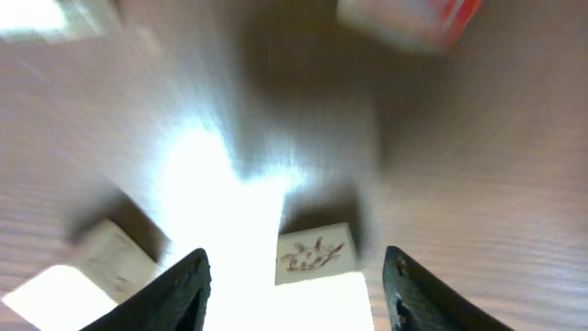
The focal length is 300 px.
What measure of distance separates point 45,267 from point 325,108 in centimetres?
14.3

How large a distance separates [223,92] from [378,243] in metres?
0.089

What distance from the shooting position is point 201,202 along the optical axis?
0.399 feet

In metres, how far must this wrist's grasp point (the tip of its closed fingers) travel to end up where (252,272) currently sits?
0.046

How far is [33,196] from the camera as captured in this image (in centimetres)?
12.0

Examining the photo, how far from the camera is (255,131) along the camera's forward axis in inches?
4.34

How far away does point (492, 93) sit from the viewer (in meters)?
0.105

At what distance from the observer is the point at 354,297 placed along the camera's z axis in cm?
10.2

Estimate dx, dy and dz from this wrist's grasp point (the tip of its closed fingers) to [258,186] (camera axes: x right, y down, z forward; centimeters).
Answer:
(-1.3, -2.6, 2.4)

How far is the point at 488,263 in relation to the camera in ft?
0.438

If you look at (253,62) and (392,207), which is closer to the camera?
(253,62)

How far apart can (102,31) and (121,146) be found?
1.58 inches

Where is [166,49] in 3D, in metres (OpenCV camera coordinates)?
(-0.042, -0.039, 0.100)

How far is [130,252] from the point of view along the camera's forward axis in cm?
12.3

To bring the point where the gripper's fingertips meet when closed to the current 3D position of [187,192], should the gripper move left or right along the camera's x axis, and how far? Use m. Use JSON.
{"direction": "left", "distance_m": 0.041}

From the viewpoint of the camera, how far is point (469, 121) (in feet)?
0.358

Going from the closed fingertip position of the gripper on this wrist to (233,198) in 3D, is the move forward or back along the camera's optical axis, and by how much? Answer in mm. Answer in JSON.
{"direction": "forward", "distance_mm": 26}

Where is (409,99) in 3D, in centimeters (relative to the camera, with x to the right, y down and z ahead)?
(4.2, -2.3, 10.6)

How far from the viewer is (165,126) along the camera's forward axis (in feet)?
0.359

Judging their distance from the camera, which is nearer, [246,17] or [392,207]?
[246,17]

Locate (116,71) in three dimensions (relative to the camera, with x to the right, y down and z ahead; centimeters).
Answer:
(-6.1, -3.2, 10.2)

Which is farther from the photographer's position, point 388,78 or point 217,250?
point 217,250

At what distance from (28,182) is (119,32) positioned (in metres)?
0.073

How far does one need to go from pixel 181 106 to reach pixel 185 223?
1.96 inches

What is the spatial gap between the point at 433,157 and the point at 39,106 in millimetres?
147
